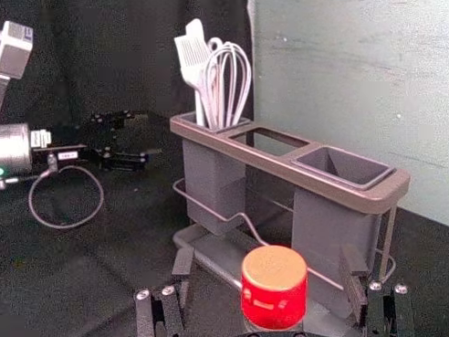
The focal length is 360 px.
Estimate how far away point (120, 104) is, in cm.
89.8
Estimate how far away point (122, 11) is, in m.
0.822
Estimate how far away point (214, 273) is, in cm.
38.6
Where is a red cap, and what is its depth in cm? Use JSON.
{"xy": [273, 284], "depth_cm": 14.3}
